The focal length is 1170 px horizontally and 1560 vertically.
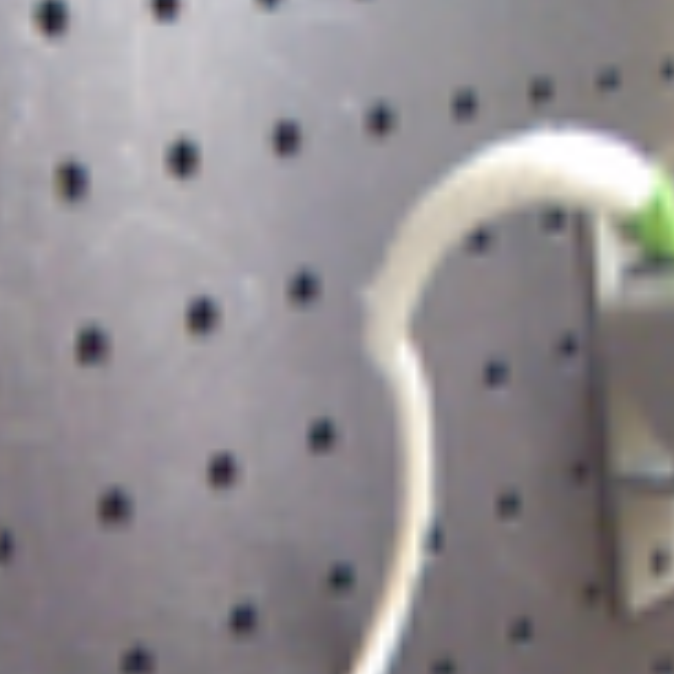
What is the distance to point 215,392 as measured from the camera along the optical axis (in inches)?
9.42

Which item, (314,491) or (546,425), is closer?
(314,491)

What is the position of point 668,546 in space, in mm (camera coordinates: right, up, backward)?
(90, -44, -308)

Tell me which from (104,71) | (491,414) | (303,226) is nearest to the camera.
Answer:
(104,71)

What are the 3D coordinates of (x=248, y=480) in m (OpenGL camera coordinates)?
(-0.019, -0.023, -0.243)

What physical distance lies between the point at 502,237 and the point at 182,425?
0.296ft

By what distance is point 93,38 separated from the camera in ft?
0.73

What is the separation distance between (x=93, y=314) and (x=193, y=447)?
3.0 centimetres

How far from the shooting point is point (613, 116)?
0.30 metres

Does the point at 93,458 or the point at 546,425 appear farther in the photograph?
the point at 546,425

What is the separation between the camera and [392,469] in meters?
0.26

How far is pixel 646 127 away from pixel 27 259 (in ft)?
0.57

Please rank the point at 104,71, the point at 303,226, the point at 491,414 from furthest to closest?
the point at 491,414, the point at 303,226, the point at 104,71

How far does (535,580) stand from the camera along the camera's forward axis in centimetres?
28.7

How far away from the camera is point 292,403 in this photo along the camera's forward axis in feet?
0.82

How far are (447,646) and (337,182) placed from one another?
0.09 m

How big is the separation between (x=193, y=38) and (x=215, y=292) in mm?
40

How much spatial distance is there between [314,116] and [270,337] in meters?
0.04

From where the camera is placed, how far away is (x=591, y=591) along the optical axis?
30.3 cm

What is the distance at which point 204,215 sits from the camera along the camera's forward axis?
23.7 cm

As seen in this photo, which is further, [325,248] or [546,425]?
[546,425]

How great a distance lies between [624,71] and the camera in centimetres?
30.3

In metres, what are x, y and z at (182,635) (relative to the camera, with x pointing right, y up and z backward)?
(-0.032, -0.046, -0.235)
